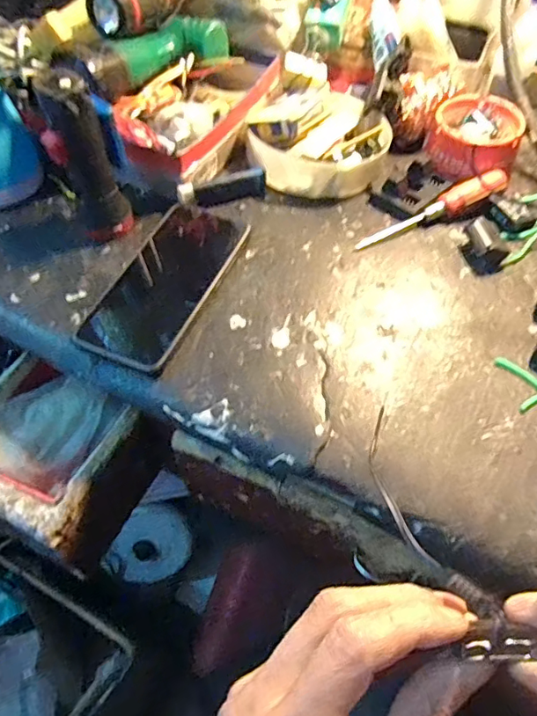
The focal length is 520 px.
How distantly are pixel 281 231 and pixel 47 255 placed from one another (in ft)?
0.667

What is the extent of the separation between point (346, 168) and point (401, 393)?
0.218 meters

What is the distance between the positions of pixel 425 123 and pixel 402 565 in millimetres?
404

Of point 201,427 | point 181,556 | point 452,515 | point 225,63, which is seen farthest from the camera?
point 181,556

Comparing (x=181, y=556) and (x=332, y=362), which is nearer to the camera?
(x=332, y=362)

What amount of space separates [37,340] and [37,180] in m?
0.168

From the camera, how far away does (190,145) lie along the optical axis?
450 mm

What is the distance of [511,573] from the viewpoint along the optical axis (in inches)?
11.93

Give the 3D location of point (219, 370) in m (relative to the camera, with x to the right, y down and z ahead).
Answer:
(-0.035, 0.009, 0.371)

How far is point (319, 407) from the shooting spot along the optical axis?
35.2 cm

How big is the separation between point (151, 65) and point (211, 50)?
6.3 centimetres

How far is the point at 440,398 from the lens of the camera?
35.9 centimetres

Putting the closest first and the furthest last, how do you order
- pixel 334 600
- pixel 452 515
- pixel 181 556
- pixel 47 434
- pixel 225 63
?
pixel 334 600 → pixel 452 515 → pixel 47 434 → pixel 225 63 → pixel 181 556

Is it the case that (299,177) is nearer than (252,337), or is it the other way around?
(252,337)

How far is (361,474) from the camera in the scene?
32.9cm

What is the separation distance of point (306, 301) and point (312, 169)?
0.134 m

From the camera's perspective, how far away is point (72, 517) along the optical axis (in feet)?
1.283

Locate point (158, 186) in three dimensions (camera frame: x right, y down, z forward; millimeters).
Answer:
(-101, -157, 473)

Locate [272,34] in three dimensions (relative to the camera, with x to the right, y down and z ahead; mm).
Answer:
(4, -327, 521)

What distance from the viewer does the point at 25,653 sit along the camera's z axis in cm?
76.3

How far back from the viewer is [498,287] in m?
0.416

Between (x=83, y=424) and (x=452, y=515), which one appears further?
(x=83, y=424)

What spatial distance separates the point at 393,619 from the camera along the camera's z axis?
0.193 meters
